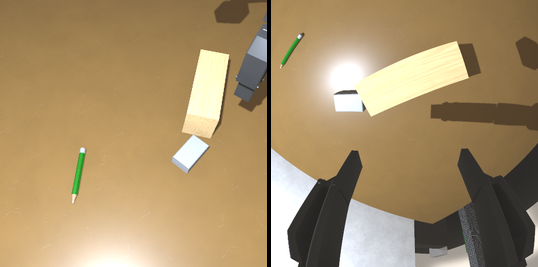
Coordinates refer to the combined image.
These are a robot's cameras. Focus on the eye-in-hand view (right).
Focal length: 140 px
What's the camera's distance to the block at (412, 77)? 17.0 cm
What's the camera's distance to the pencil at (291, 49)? 18.3 cm
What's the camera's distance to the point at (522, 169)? 132.5 cm
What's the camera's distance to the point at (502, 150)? 30.9 cm
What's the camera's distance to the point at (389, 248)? 47.5 cm
